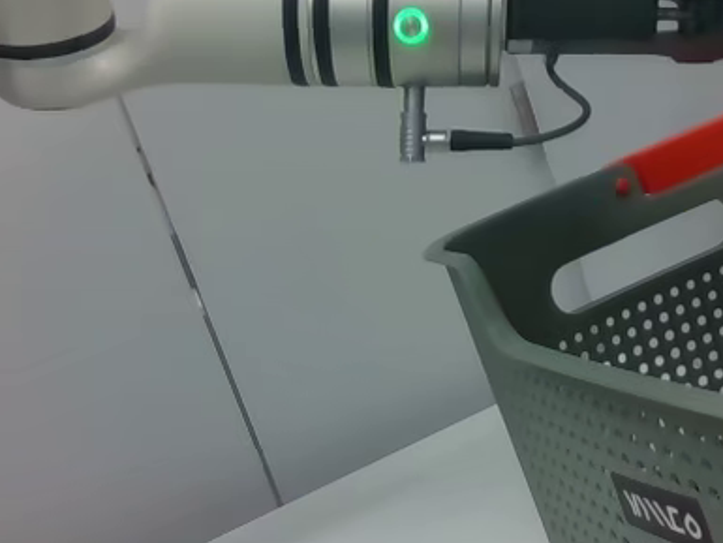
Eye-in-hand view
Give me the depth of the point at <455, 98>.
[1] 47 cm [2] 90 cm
2
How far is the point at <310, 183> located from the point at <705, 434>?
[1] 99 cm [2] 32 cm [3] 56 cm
3
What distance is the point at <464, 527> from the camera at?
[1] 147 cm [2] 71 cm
2
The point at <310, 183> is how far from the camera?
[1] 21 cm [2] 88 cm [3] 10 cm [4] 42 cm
2
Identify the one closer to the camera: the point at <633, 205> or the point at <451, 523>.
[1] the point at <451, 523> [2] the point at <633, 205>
2
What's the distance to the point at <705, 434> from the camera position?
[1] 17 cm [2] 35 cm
2
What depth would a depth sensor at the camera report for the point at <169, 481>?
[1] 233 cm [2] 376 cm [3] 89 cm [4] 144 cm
3
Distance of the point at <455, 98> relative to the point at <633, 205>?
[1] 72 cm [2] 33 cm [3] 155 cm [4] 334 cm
2
